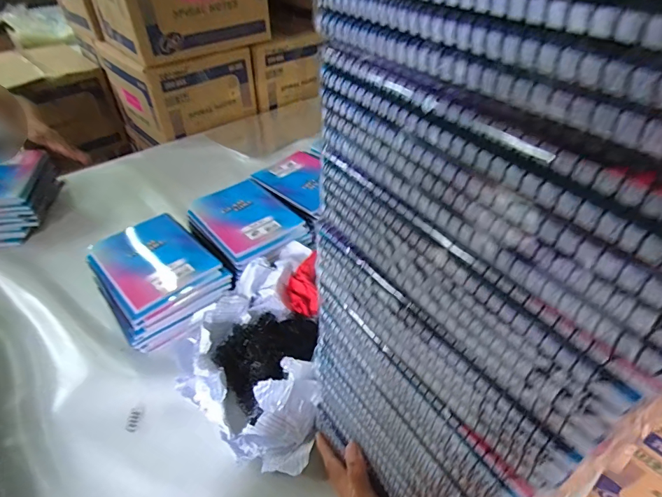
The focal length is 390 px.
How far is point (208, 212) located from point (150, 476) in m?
0.441

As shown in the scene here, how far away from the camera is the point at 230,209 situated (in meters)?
0.772

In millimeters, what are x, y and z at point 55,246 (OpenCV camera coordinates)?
(-638, -4, 915)

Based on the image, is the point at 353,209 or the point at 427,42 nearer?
the point at 427,42

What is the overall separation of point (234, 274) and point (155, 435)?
0.848 ft

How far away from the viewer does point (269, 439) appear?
1.695 ft

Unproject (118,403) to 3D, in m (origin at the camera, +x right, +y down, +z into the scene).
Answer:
(-0.313, 0.228, 0.581)

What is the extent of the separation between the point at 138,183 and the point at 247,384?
2.365ft

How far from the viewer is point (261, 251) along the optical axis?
2.267 ft

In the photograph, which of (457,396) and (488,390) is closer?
(488,390)

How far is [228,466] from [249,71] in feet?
3.690

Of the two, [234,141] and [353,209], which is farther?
[234,141]

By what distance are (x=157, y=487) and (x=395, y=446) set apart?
0.353 m

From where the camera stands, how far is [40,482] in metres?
0.510

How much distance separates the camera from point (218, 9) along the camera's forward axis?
43.80 inches

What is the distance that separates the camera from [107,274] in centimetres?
66.6

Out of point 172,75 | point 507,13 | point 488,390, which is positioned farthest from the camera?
point 172,75

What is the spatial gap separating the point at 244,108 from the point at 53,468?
1.081 metres

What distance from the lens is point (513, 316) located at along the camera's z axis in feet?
0.507

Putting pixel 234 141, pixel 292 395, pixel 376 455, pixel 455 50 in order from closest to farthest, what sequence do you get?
pixel 455 50
pixel 376 455
pixel 292 395
pixel 234 141

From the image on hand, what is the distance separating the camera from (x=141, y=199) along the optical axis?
103.5 cm

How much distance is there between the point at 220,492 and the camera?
1.637 ft

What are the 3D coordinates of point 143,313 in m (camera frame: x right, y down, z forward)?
(-0.275, 0.095, 0.577)
